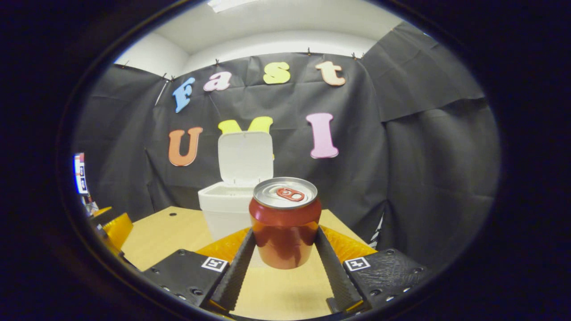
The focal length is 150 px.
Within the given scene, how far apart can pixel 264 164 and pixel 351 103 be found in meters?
0.736

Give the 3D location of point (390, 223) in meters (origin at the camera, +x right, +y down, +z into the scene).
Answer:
(0.683, 0.433, 0.682)

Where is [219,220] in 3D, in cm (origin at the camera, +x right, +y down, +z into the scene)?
(-16.2, 14.8, 29.2)

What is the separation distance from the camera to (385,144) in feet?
2.411

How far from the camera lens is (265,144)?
47.1 cm

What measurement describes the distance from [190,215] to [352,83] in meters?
1.475

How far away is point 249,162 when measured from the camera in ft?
1.552

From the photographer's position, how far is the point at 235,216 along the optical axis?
295mm

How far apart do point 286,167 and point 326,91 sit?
63.7 cm

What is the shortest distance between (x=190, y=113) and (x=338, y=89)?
3.543 ft

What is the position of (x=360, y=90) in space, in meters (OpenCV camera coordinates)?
(0.514, -0.596, 0.763)

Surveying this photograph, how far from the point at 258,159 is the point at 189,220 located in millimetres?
623

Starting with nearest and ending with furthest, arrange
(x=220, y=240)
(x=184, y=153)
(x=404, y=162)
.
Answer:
(x=220, y=240) → (x=404, y=162) → (x=184, y=153)

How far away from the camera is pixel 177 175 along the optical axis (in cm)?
79.1

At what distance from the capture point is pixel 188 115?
31.84 inches

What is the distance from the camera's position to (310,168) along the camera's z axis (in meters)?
0.807

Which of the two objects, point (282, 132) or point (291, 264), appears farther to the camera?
point (282, 132)

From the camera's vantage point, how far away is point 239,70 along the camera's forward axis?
2.739ft

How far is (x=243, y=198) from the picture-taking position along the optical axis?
29.3cm

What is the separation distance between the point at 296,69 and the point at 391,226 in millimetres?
1419

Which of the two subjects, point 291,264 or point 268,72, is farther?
point 268,72

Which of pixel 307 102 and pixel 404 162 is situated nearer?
pixel 404 162

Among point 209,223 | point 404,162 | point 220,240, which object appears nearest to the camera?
point 220,240
